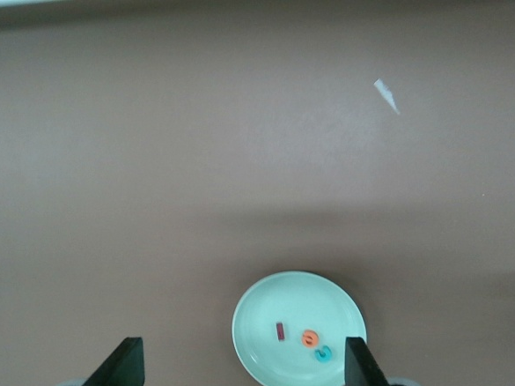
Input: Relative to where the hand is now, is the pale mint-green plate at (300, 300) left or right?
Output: Right, that's it.
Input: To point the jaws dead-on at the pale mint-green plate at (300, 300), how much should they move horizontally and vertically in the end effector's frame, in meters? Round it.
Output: Go 0.06 meters right and 0.10 meters down.
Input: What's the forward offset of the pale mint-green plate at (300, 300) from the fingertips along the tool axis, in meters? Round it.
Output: 0.34 meters in the pointing direction.
